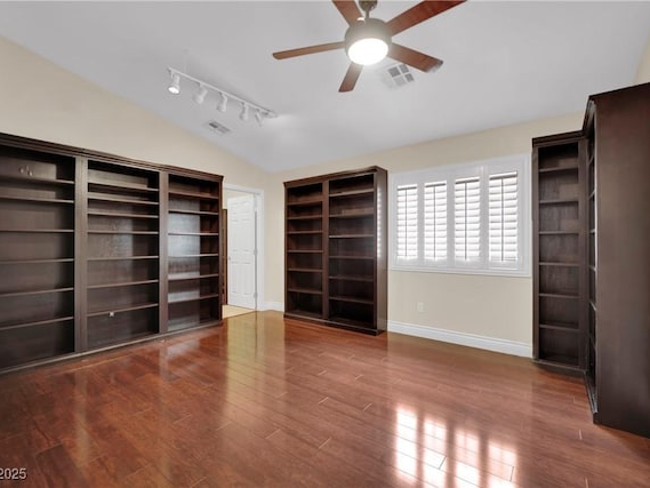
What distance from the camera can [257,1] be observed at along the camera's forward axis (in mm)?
2397

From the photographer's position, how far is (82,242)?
3373 millimetres

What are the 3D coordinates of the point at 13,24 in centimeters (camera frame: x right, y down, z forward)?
(-299, -211, 296)

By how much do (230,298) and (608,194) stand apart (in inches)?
230

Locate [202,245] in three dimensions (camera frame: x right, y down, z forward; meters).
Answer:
(-1.92, 0.02, 4.84)

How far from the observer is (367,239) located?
4.58 meters

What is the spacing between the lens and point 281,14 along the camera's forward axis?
2469 mm

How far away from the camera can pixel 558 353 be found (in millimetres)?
3141

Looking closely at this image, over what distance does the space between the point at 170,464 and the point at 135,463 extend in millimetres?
203

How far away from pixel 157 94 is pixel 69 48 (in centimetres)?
87

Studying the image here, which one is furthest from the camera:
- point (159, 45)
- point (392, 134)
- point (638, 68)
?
point (392, 134)

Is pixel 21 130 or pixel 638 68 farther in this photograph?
pixel 21 130

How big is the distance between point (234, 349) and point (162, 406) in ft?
4.29

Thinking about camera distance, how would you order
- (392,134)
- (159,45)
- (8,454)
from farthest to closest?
(392,134), (159,45), (8,454)

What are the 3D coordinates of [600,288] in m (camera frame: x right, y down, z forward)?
(1.87, 0.30, 2.06)

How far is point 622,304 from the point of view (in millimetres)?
1994

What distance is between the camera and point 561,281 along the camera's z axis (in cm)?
308

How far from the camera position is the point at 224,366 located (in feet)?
10.2

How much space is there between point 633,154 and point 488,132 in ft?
5.59

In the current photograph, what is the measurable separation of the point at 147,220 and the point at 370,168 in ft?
10.2

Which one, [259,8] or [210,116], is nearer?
[259,8]

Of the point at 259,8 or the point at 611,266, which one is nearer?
the point at 611,266

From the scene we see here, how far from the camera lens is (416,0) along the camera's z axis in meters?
2.19
